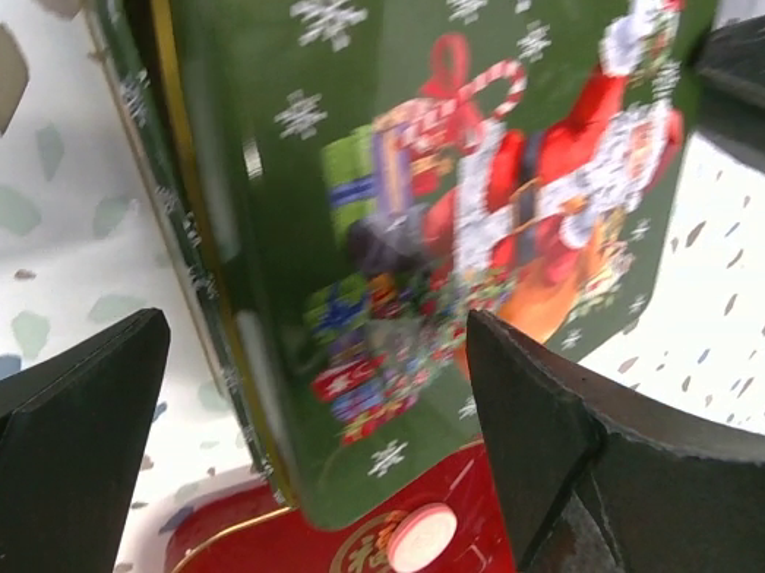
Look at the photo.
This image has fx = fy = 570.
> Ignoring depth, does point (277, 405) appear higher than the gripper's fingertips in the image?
no
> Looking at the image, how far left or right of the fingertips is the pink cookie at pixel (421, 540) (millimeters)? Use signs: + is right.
+51
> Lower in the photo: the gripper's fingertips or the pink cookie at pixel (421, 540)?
the pink cookie at pixel (421, 540)
